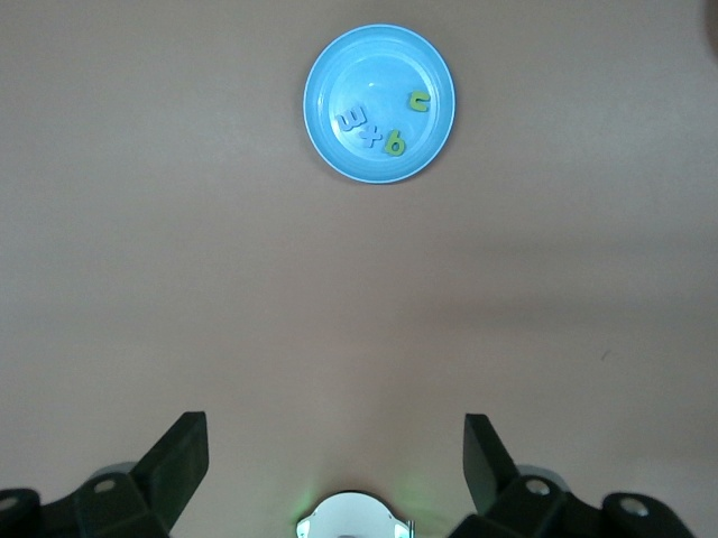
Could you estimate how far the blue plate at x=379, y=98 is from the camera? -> 58.6 centimetres.
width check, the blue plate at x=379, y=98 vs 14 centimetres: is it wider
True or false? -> True.
